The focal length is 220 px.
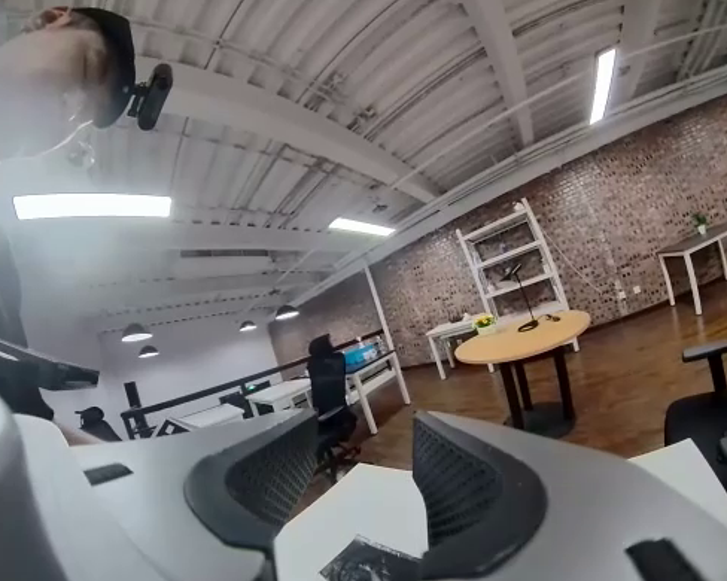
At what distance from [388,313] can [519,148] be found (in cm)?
375.4

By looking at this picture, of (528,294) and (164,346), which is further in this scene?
(164,346)

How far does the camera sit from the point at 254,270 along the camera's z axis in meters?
3.69

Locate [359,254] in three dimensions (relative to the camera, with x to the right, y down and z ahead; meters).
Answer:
(-0.077, -0.767, 4.678)

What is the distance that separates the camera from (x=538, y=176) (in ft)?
8.57

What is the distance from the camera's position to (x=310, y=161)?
86.10 inches

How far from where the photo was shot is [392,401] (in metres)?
2.97

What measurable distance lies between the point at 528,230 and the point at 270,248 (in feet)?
12.35

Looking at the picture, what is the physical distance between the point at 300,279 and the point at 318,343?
3.65 m

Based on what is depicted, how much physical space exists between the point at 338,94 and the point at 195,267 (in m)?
2.81

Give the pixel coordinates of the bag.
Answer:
[367,574]

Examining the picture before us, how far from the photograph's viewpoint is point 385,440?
199.2 cm

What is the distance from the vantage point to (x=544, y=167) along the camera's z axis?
2477 mm

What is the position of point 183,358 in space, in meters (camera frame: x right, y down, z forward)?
(-4.661, 1.737, 4.787)

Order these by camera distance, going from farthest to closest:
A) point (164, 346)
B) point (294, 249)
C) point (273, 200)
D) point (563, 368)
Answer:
1. point (164, 346)
2. point (294, 249)
3. point (273, 200)
4. point (563, 368)

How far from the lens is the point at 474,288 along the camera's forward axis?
11.199 feet

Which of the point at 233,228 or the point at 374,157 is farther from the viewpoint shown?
the point at 233,228

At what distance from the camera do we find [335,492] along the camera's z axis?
46.9cm
